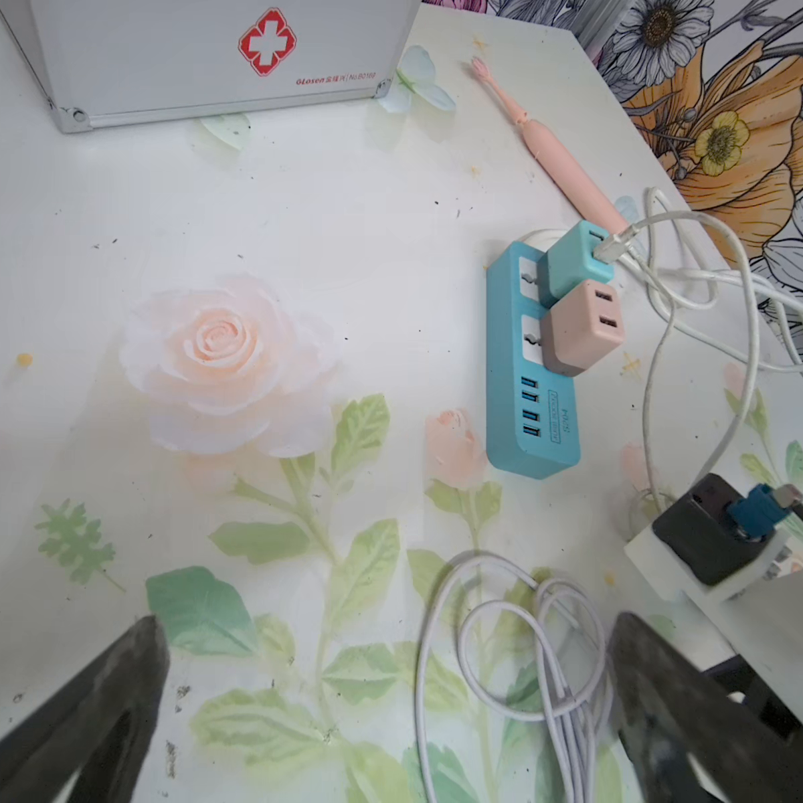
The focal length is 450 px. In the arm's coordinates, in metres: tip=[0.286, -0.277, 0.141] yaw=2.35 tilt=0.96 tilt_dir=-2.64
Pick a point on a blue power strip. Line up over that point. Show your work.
Blue power strip: pixel (530, 389)
Going straight down, the gripper lands at: (285, 627)
Gap right in the picture: about 0.139 m
Gap up in the picture: about 0.130 m
Picture right, in the arm's axes = (cos(yaw), sin(yaw)) = (cos(2.35), sin(2.35)) = (-0.703, 0.711)
Picture up, in the arm's axes = (-sin(yaw), cos(yaw)) = (-0.711, -0.703)
Move = gap right * picture right + gap up * picture up = 0.139 * (-0.703, 0.711) + 0.130 * (-0.711, -0.703) = (-0.190, 0.007) m
New position = tip + move = (0.286, -0.277) + (-0.190, 0.007) = (0.096, -0.270) m
Distance to move = sqrt((-0.190)^2 + 0.007^2) = 0.190 m
Lined up to begin with (within 0.02 m)? 0.190 >= 0.02, so no
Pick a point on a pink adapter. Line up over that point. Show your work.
Pink adapter: pixel (579, 326)
Going straight down, the gripper lands at: (285, 627)
Gap right in the picture: about 0.153 m
Gap up in the picture: about 0.157 m
Picture right, in the arm's axes = (cos(yaw), sin(yaw)) = (cos(2.35), sin(2.35)) = (-0.703, 0.711)
Picture up, in the arm's axes = (-sin(yaw), cos(yaw)) = (-0.711, -0.703)
Move = gap right * picture right + gap up * picture up = 0.153 * (-0.703, 0.711) + 0.157 * (-0.711, -0.703) = (-0.219, -0.002) m
New position = tip + move = (0.286, -0.277) + (-0.219, -0.002) = (0.067, -0.279) m
Distance to move = sqrt((-0.219)^2 + (-0.002)^2) = 0.219 m
Lined up to begin with (within 0.02 m)? 0.219 >= 0.02, so no
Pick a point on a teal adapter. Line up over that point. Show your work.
Teal adapter: pixel (575, 261)
Going straight down, the gripper lands at: (285, 627)
Gap right in the picture: about 0.159 m
Gap up in the picture: about 0.203 m
Picture right, in the arm's axes = (cos(yaw), sin(yaw)) = (cos(2.35), sin(2.35)) = (-0.703, 0.711)
Picture up, in the arm's axes = (-sin(yaw), cos(yaw)) = (-0.711, -0.703)
Move = gap right * picture right + gap up * picture up = 0.159 * (-0.703, 0.711) + 0.203 * (-0.711, -0.703) = (-0.256, -0.030) m
New position = tip + move = (0.286, -0.277) + (-0.256, -0.030) = (0.030, -0.307) m
Distance to move = sqrt((-0.256)^2 + (-0.030)^2) = 0.258 m
Lined up to begin with (within 0.02 m)? 0.258 >= 0.02, so no
